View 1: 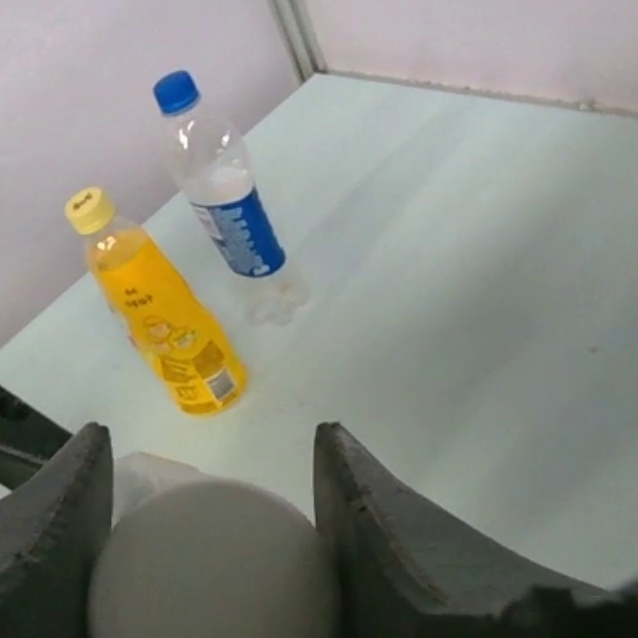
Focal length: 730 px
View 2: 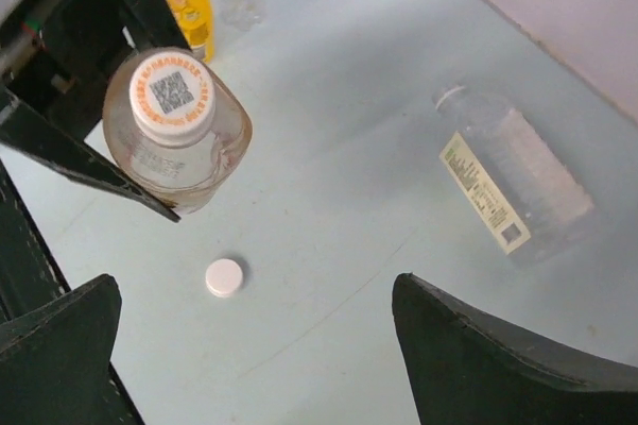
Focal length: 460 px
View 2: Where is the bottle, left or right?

left

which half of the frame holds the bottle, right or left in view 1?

left

